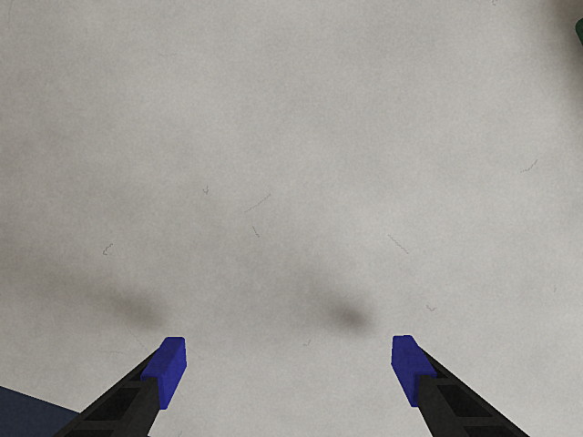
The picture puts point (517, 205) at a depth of 135 millimeters.
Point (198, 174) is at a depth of 134 millimeters.
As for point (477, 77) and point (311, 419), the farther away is point (311, 419).
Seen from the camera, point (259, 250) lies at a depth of 139 millimeters.
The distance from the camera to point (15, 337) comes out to 146 millimeters.
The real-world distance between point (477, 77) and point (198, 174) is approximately 114 millimeters.
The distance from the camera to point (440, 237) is 137 millimeters.
